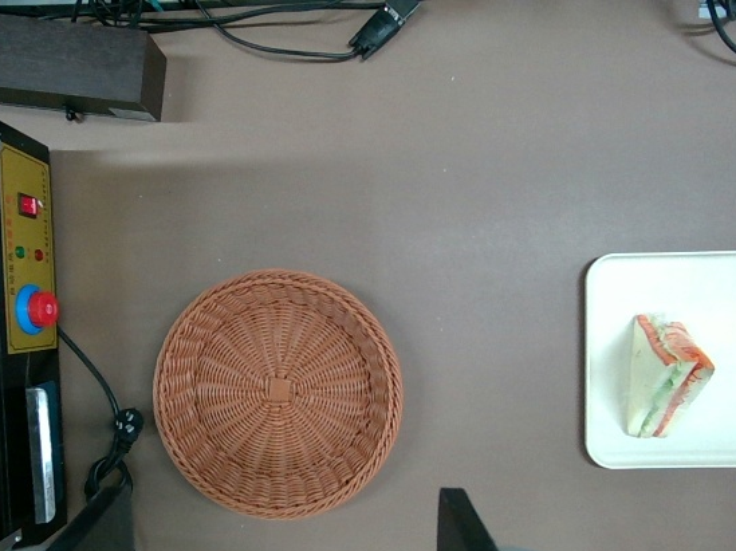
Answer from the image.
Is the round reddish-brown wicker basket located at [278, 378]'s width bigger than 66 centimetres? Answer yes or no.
no

